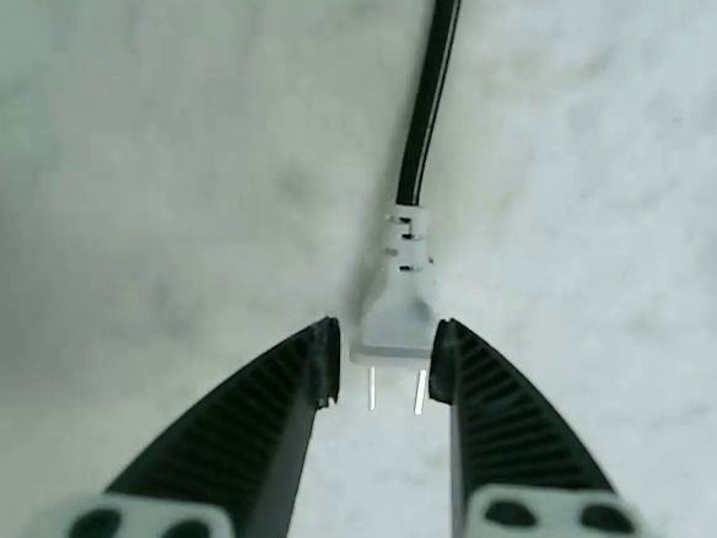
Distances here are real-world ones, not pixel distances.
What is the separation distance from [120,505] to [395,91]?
0.298ft

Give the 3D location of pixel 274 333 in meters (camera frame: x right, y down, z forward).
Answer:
(-0.021, 0.016, 0.141)

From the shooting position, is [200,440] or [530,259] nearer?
[200,440]

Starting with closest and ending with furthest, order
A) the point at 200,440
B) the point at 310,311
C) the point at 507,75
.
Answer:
the point at 200,440 < the point at 507,75 < the point at 310,311

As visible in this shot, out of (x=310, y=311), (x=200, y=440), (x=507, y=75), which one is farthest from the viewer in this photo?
(x=310, y=311)

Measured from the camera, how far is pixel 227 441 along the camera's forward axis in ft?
0.31

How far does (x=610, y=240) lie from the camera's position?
0.13 meters

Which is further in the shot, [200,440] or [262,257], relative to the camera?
[262,257]

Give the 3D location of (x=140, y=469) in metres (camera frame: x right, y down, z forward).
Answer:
(-0.034, 0.031, 0.088)

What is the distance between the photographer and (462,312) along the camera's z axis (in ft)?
0.45

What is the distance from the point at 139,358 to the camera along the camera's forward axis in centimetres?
14.5

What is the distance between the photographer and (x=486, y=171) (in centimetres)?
12.4

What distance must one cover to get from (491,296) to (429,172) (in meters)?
0.04

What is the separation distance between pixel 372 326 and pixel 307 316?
0.058 ft

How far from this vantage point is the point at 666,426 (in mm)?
150

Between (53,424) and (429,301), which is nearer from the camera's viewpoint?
(429,301)

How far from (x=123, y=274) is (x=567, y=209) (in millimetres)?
106

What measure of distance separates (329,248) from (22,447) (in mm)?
104

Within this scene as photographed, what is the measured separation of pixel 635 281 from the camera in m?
0.13

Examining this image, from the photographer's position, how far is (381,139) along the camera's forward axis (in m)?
0.12

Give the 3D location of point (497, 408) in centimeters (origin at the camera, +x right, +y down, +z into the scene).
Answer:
(2.5, 2.5, 10.0)

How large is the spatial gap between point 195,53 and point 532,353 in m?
0.11

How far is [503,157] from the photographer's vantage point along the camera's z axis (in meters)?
0.12
